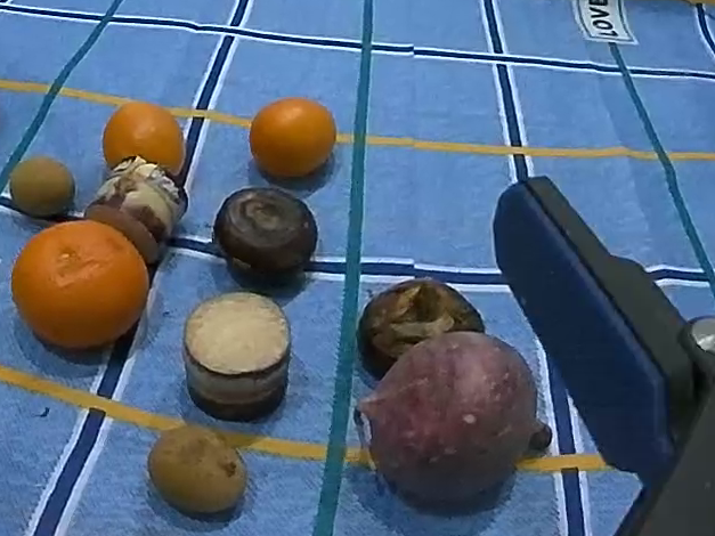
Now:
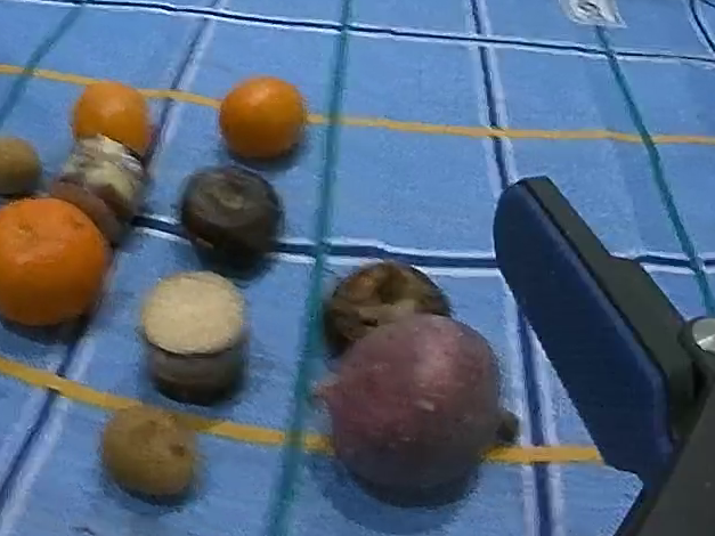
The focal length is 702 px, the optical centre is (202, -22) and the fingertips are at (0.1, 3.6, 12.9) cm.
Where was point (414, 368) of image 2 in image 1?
[455, 384]
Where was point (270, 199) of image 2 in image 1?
[306, 219]
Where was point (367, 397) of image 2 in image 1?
[410, 412]
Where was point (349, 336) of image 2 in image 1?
[388, 353]
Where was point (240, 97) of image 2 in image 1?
[269, 117]
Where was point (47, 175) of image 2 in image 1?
[80, 195]
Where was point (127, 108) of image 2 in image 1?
[158, 129]
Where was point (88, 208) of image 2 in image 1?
[126, 229]
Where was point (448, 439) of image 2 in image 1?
[486, 451]
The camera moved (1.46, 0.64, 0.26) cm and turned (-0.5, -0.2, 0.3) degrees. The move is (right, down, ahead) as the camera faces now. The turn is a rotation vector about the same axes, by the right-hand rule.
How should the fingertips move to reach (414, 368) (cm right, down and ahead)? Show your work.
Match in image 1: (455, 384)
Lens distortion: too large to triangulate
Depth ≈ 15.3 cm
Right of the camera ≈ 5.4 cm
Down from the camera ≈ 9.9 cm
Offset = (right, down, depth) - fingertips = (5.4, 9.9, 15.3) - (0.1, 3.6, 12.9) = (5.3, 6.3, 2.4) cm
If I closed now, would that point be between the fingertips? no
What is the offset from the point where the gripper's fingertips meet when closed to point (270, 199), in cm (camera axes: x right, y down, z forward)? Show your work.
Match in image 1: (306, 219)
Lens distortion: small
With the camera's turn undone = (306, 219) rotated by (0.5, 0.2, -0.3) degrees = (309, 212)
Parallax in x = 309 - 270 = 39 px
Pixels from centre = 309 - 202 = 107 px
Depth = (focal length * move right - pixels from centre * move ahead) / parallax = (702 * 1.46 - 107 * 0.26) / 39 = (1024.92 - 27.82) / 39 = 997.1 / 39 = 25.6 cm
Right of the camera ≈ 2.6 cm
Down from the camera ≈ 8.4 cm
Offset = (right, down, depth) - fingertips = (2.6, 8.4, 25.6) - (0.1, 3.6, 12.9) = (2.5, 4.8, 12.7) cm
If I closed now, would that point be between the fingertips? no
